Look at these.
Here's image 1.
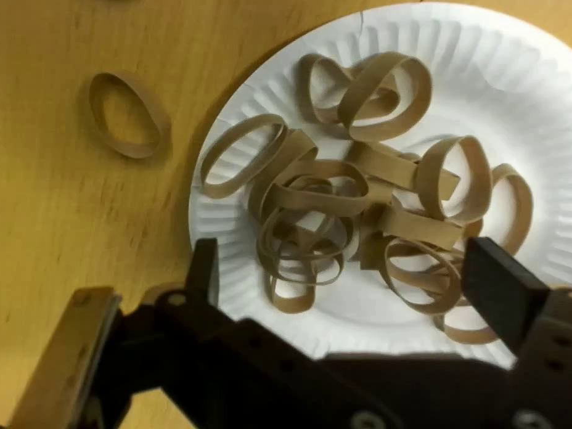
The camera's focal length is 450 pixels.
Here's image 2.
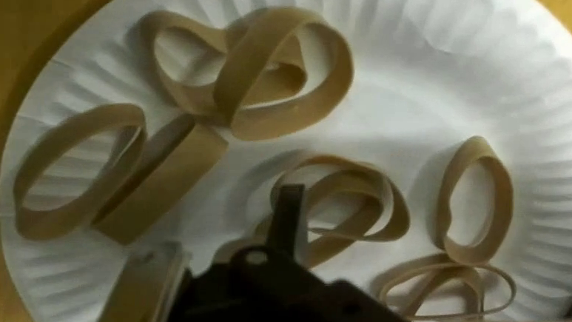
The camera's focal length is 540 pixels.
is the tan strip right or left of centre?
right

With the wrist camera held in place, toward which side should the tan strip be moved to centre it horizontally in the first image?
right

